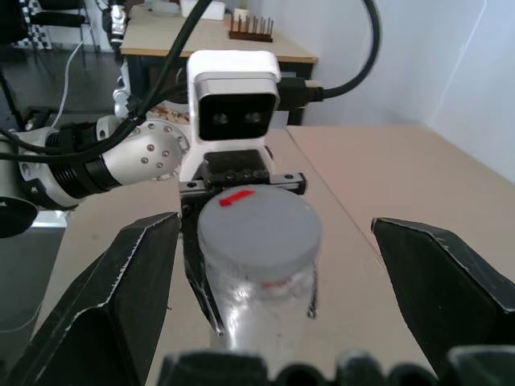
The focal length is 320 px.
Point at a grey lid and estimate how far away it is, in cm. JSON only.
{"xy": [263, 237], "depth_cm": 11.6}
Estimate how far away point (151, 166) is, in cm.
25.8
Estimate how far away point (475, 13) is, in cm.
66.0
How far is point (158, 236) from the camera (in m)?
0.08
